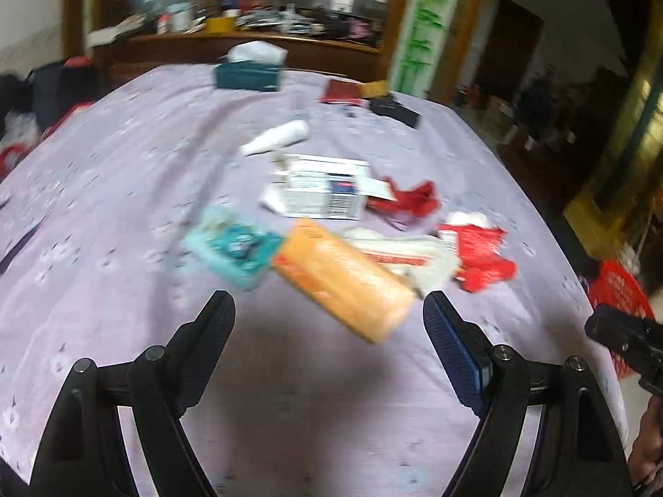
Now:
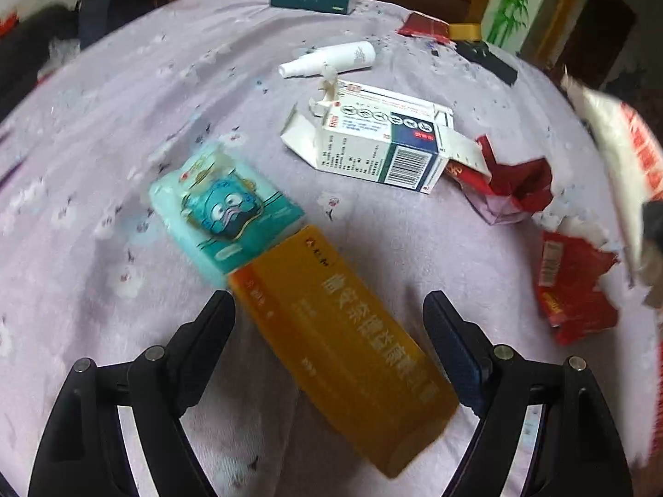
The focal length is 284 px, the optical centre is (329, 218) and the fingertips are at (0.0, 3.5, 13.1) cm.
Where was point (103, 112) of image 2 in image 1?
[110, 188]
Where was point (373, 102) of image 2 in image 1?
[312, 167]
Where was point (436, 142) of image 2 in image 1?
[357, 187]
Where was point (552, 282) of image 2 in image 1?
[454, 256]
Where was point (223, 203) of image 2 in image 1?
[239, 240]
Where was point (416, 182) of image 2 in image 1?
[348, 214]
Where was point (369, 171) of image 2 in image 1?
[318, 212]
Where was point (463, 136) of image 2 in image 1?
[374, 179]
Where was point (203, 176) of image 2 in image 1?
[221, 227]
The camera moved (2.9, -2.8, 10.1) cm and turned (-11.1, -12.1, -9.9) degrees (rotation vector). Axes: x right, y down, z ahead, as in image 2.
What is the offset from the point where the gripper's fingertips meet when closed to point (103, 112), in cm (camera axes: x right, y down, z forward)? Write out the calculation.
Same point in image 1: (110, 188)
Lens distortion: too large to triangulate
Depth by eye ≈ 19.3 cm
Right of the camera ≈ -21.7 cm
Down from the camera ≈ -10.1 cm
From the fingertips = (right, down, depth) − fingertips = (-21.7, -10.1, 19.3) − (0.0, 3.5, 13.1) = (-21.7, -13.6, 6.2) cm
Between the fingers? no
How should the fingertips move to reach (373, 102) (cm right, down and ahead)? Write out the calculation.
Same point in image 1: (312, 167)
Lens distortion: too large to triangulate
Depth by eye ≈ 21.3 cm
Right of the camera ≈ 3.5 cm
Down from the camera ≈ -9.3 cm
From the fingertips = (right, down, depth) − fingertips = (3.5, -9.3, 21.3) − (0.0, 3.5, 13.1) = (3.5, -12.8, 8.2) cm
Between the fingers? no
